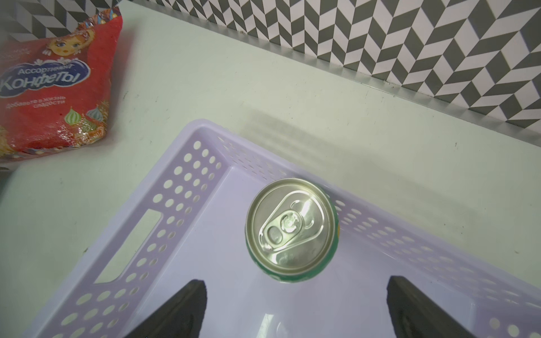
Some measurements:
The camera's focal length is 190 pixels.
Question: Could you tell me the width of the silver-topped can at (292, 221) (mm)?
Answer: 56 millimetres

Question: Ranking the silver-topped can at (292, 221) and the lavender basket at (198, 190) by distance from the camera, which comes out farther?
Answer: the lavender basket

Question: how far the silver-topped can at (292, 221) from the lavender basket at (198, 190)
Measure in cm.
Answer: 15.7 centimetres

